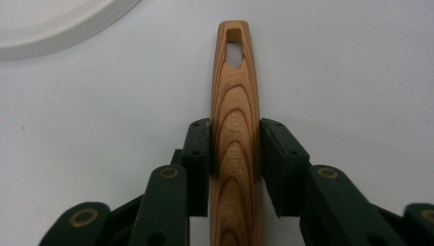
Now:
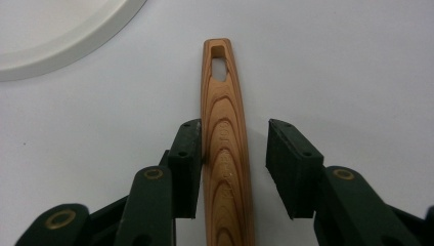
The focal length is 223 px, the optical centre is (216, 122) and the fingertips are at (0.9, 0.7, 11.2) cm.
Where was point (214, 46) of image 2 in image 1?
[230, 29]
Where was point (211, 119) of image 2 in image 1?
[222, 109]
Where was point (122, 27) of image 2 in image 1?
[130, 7]
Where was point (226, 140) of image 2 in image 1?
[237, 132]
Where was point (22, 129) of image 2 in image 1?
[21, 112]
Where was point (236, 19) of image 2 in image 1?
[255, 1]
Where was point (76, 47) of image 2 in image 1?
[81, 27]
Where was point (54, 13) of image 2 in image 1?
out of view
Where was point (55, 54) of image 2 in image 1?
[59, 33]
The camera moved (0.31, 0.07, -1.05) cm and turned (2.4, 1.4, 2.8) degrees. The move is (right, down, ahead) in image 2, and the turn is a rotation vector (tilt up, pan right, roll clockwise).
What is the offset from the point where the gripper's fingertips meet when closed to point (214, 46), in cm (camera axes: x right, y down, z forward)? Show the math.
In image 1: (230, 29)
Lens distortion: small
With the camera's turn undone = (230, 29) rotated by (-2.4, -1.4, -2.8) degrees = (220, 39)
Shift in y = 39 - 46 = -7 px, too small to triangulate
Depth ≈ 11.5 cm
Right of the camera = (x - centre x) · depth / focal length = (214 - 216) · 11.5 / 223 = -0.1 cm
Down from the camera = (y - centre y) · depth / focal length = (46 - 122) · 11.5 / 223 = -3.9 cm
From the fingertips = (right, down, depth) - fingertips = (-0.1, -3.9, 11.5) - (0.9, 0.7, 11.2) = (-1.0, -4.6, 0.3) cm
Would the fingertips close on that exact spot? no
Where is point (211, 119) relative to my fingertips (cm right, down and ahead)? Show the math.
In image 1: (222, 109)
Lens distortion: small
With the camera's turn undone = (222, 109) rotated by (-2.4, -1.4, -2.8) degrees = (216, 118)
Shift in x = 216 - 211 = 5 px, too small to triangulate
Depth ≈ 9.9 cm
Right of the camera = (x - centre x) · depth / focal length = (211 - 216) · 9.9 / 223 = -0.2 cm
Down from the camera = (y - centre y) · depth / focal length = (119 - 122) · 9.9 / 223 = -0.1 cm
From the fingertips = (right, down, depth) - fingertips = (-0.2, -0.1, 9.9) - (0.9, 0.7, 11.2) = (-1.1, -0.8, -1.3) cm
Would the fingertips close on that exact spot? maybe
